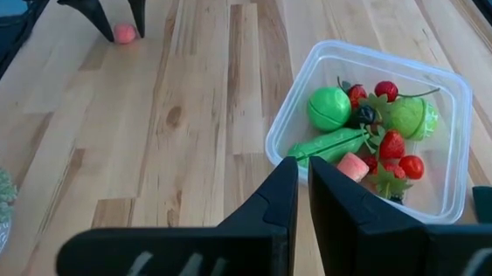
Prompt: Estimate the green round fruit at (x=329, y=101)'s real width, not how big it looks in the image. (Unit: cm)
Response: around 5.2 cm

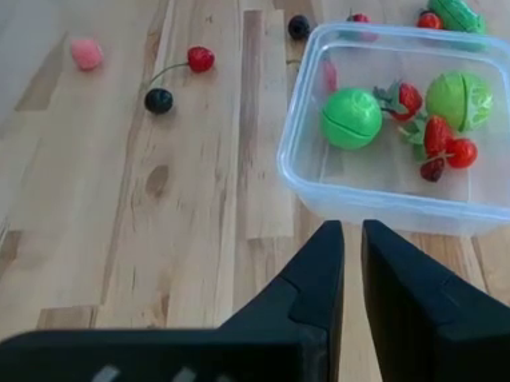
Prompt: Estimate the strawberry at (x=401, y=98)'s real width, not how big it looks in the image. (Unit: cm)
Response: around 3.4 cm

